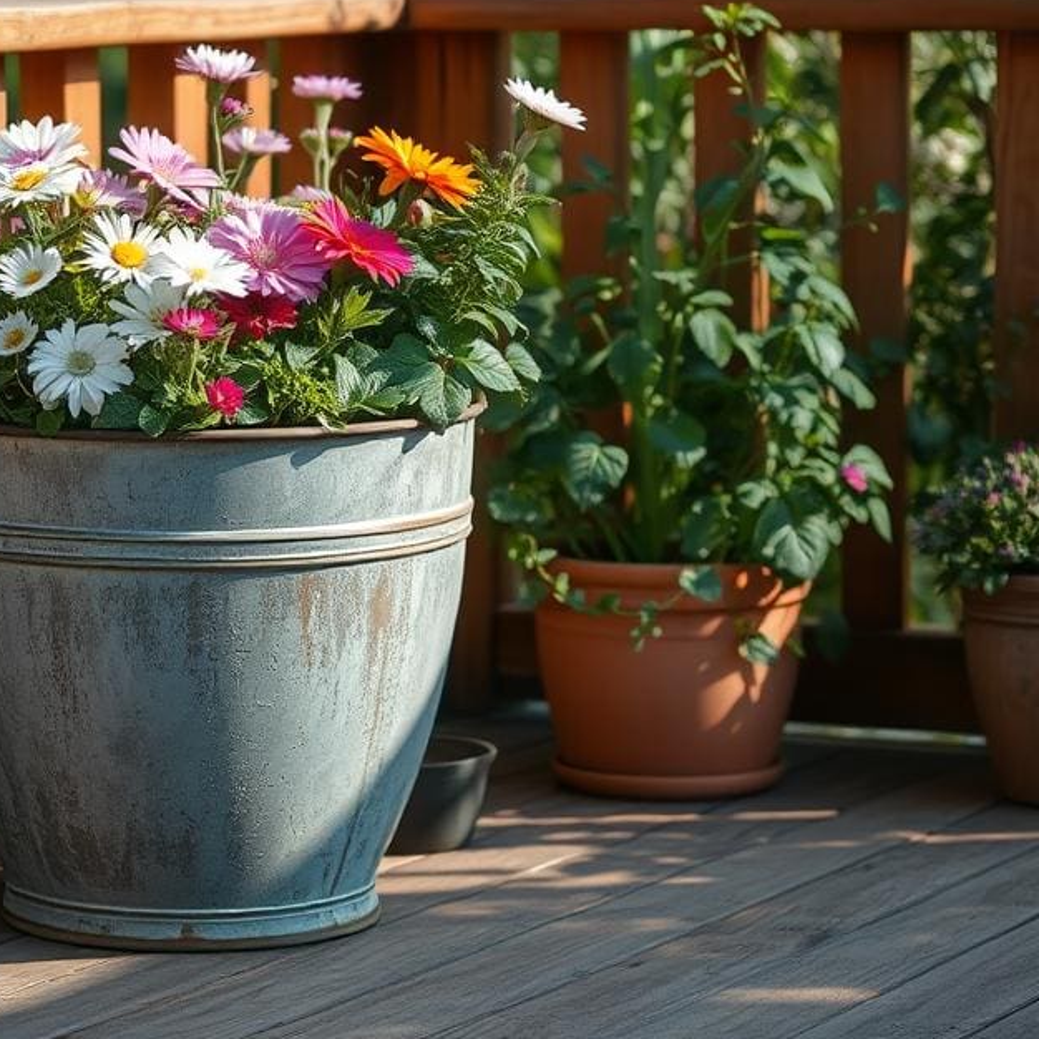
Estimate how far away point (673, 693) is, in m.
5.84
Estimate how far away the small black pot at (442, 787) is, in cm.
539.1
